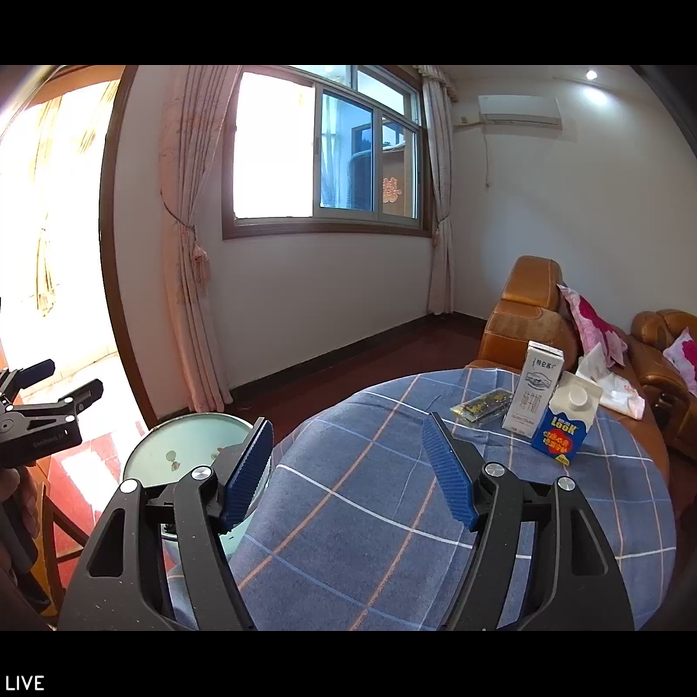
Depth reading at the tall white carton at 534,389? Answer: 29.8 centimeters
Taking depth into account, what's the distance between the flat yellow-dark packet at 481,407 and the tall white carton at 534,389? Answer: 9.0 centimeters
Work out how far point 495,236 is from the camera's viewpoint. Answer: 205.5 centimeters
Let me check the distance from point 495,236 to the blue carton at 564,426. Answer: 242.1 centimeters
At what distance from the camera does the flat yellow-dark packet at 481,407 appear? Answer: 36.6 centimeters
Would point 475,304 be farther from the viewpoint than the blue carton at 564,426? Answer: yes
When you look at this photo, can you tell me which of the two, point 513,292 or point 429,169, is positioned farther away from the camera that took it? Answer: point 429,169
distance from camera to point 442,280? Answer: 236.4 centimeters
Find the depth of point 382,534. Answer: 21.0 centimeters
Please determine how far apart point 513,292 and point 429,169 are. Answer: 158.2 centimeters
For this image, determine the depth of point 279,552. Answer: 18.0 centimeters
